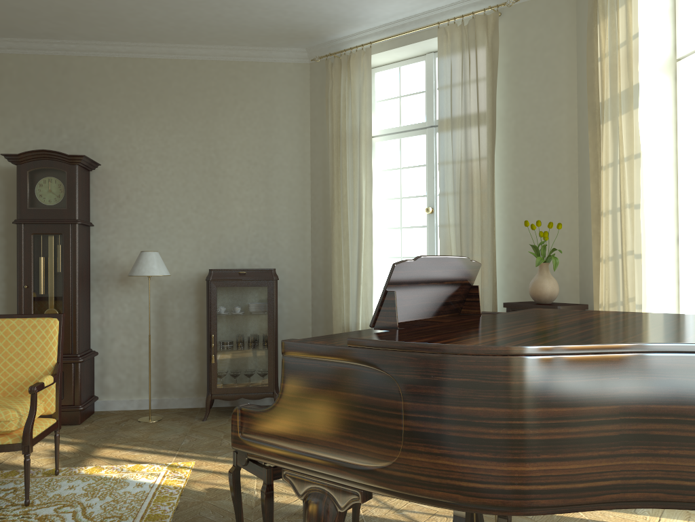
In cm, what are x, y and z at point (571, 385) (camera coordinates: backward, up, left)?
(-161, -33, -60)

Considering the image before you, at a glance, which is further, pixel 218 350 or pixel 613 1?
pixel 218 350

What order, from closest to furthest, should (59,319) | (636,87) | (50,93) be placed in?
1. (636,87)
2. (59,319)
3. (50,93)

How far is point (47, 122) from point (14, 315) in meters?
2.58

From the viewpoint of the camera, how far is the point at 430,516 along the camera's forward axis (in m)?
3.36

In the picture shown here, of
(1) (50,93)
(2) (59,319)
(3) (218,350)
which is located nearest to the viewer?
(2) (59,319)

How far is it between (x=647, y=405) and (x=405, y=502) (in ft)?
7.34

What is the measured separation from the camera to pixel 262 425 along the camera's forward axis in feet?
6.69

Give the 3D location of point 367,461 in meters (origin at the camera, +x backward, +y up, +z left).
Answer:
(-1.77, -0.59, -0.06)

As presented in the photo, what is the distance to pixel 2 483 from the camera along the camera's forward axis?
3908mm

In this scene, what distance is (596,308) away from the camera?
394 cm

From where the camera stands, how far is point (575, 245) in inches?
179

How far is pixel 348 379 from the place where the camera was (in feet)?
5.94

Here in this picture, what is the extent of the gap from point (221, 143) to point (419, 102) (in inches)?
79.4

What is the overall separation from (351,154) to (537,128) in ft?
5.66

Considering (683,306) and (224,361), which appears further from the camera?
(224,361)

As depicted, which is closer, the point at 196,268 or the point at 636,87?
the point at 636,87

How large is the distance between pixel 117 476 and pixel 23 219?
262cm

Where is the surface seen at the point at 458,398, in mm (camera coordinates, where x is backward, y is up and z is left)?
(-1625, -371, -300)

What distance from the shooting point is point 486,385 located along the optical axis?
160cm

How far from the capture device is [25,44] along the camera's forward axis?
19.1 ft

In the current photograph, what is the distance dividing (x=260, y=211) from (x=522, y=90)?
109 inches

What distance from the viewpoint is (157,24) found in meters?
5.46
